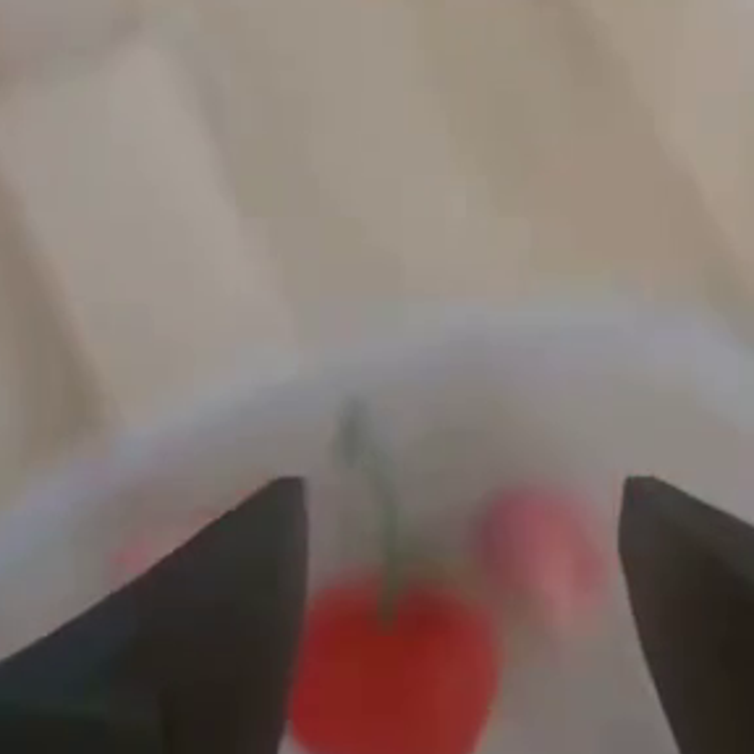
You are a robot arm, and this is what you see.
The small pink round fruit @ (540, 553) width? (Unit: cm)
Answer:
3.1 cm
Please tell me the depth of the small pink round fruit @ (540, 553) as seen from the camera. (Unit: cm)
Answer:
18.4 cm
